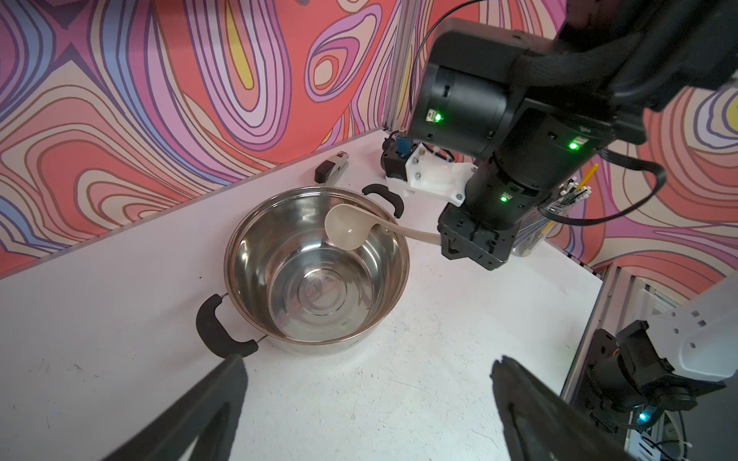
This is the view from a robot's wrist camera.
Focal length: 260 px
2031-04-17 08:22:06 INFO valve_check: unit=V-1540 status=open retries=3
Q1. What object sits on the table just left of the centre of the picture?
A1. It is a shiny pot with two black handles.

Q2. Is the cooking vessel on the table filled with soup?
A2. No, it's empty of soup.

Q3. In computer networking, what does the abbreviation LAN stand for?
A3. Local area network

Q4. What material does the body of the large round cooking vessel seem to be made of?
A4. Metal

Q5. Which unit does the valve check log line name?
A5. The log line names unit V-1540.

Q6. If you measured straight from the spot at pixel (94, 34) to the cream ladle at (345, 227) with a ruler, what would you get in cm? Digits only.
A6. 44.1

